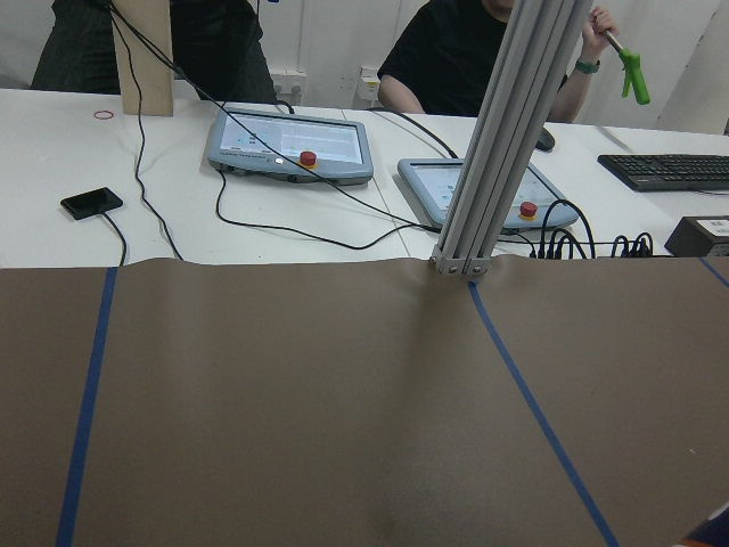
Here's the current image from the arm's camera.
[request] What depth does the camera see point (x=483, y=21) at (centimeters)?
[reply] Looks like 152.2 cm.
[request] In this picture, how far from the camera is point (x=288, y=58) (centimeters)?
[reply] 232.5 cm, roughly.
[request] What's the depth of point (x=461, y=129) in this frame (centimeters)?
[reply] Maybe 126.6 cm.
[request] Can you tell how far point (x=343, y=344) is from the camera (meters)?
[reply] 0.535 m, roughly.
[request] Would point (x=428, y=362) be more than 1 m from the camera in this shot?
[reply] no
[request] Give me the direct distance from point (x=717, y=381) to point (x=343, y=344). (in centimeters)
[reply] roughly 41.8 cm
